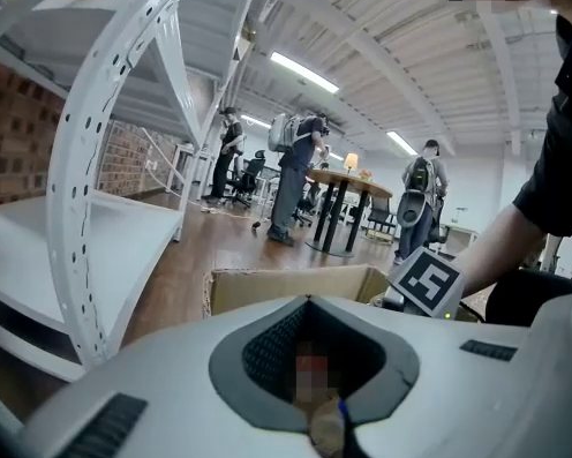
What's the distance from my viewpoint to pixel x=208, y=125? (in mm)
Its depth is about 879mm.
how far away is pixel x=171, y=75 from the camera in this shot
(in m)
The camera is 0.221m from pixel x=171, y=75.
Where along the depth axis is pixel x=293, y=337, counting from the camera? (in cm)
9.8cm.
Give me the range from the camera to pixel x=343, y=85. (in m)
The depth is 2.704m.
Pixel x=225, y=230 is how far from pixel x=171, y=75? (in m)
About 1.405m apart.
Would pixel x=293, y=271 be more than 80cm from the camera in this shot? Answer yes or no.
no
